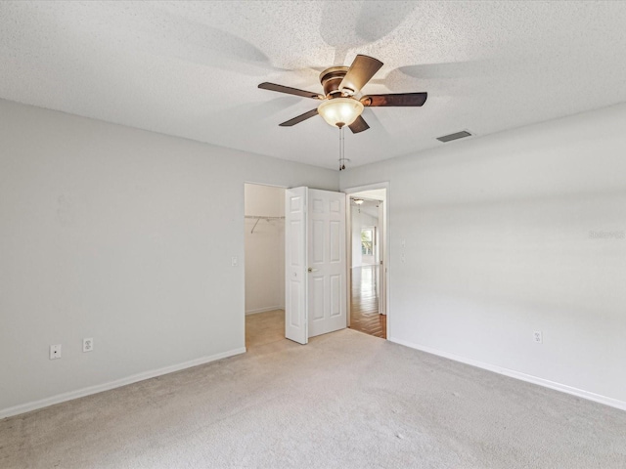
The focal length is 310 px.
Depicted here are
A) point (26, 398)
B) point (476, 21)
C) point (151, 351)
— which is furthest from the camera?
point (151, 351)

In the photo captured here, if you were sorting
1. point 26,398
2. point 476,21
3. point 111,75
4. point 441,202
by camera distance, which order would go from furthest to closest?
point 441,202, point 26,398, point 111,75, point 476,21

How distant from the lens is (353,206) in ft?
39.7

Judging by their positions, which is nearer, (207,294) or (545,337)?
(545,337)

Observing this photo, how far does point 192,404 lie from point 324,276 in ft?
7.89

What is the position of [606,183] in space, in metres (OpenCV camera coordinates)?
(2.51, -0.44, 2.68)

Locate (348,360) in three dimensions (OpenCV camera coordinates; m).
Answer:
(0.41, 1.44, 3.60)

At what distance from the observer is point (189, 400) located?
2.72m

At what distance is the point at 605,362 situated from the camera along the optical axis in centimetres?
265

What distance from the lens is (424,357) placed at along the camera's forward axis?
3.72 metres

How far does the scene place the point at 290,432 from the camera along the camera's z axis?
7.40 ft

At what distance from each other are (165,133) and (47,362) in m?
2.36

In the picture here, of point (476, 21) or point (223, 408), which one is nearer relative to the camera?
point (476, 21)

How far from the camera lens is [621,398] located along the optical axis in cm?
258

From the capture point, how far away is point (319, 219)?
14.8 feet

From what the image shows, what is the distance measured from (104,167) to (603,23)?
3.78m

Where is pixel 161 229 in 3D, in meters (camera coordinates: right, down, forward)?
(-1.60, -0.06, 3.31)

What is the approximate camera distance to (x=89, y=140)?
2898 millimetres

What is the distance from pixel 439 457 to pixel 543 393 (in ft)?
5.02

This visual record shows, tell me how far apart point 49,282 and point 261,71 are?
2.50m

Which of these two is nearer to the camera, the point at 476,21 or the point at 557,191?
the point at 476,21

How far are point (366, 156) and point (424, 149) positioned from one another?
2.47ft

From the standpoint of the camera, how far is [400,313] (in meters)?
4.19
